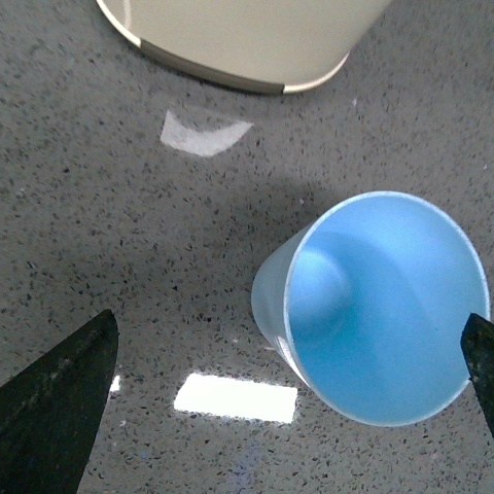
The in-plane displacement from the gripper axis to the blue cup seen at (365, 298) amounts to 4.9 cm right and 5.6 cm down.
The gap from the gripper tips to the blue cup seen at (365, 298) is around 11.6 cm.
